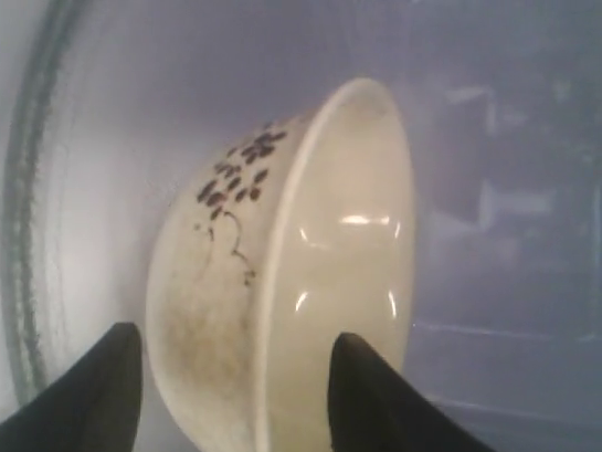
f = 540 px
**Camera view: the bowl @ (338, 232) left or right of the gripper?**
right

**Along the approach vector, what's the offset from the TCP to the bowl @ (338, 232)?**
0.078 metres

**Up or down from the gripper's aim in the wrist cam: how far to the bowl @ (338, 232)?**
up 0.009 metres

